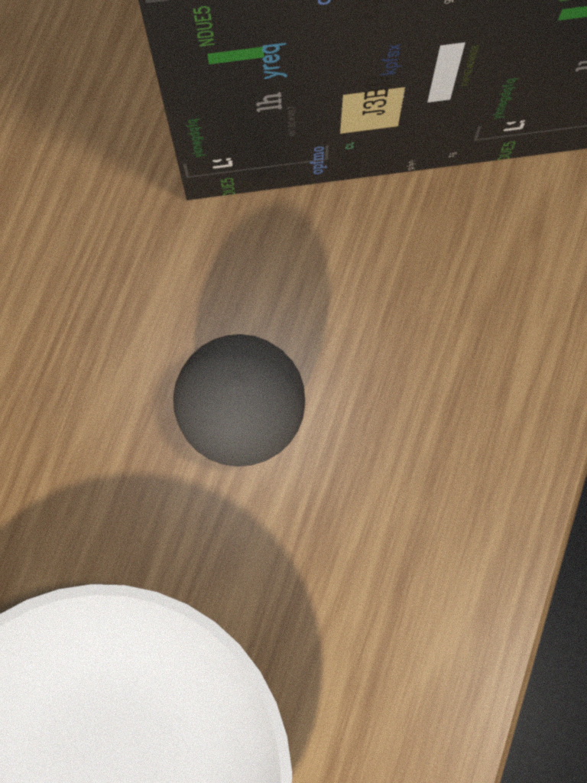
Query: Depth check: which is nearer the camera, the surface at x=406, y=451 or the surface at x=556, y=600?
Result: surface at x=406, y=451
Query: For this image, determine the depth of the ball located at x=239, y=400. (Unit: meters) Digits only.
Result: 0.304
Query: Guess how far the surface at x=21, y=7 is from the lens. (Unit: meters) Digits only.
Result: 0.381
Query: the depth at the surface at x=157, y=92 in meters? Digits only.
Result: 0.372
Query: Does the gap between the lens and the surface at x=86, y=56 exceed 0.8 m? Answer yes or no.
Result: No
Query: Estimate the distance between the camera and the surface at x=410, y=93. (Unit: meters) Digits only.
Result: 0.313
